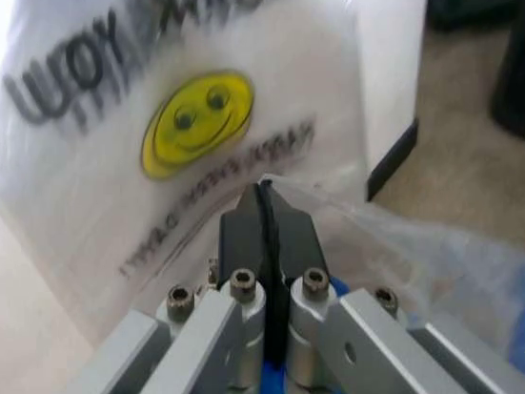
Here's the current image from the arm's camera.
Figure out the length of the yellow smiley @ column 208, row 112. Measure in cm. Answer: Roughly 11.4cm
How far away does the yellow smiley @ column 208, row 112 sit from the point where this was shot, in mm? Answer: Roughly 306mm
